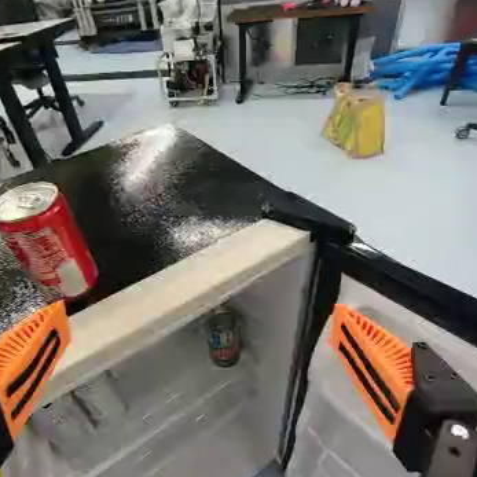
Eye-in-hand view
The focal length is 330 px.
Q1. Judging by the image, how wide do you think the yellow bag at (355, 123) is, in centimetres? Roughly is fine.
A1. approximately 35 centimetres

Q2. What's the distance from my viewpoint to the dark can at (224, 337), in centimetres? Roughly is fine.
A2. approximately 60 centimetres

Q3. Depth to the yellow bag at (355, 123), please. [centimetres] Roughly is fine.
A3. approximately 193 centimetres

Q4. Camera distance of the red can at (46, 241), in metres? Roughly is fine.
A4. approximately 0.27 metres

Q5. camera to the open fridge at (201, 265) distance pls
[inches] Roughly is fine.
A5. approximately 13 inches

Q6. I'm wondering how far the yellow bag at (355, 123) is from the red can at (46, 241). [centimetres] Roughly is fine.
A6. approximately 209 centimetres

